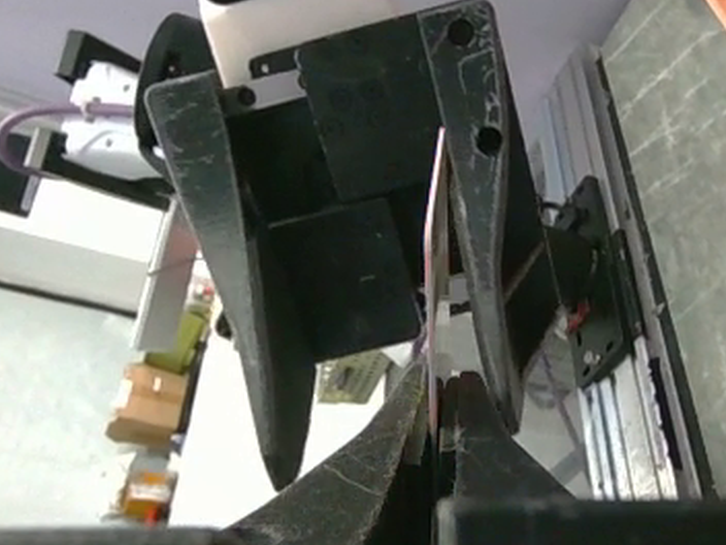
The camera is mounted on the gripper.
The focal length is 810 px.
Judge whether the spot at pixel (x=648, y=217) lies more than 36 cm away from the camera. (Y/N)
Y
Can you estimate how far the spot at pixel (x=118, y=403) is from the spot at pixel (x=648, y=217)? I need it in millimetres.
About 2946 mm
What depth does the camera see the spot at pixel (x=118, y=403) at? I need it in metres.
About 3.275 m
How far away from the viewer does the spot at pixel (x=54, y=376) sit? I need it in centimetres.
About 341.0 cm
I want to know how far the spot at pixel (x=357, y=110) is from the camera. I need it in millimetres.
About 249 mm
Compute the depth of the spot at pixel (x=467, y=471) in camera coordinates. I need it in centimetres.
About 9.1 cm
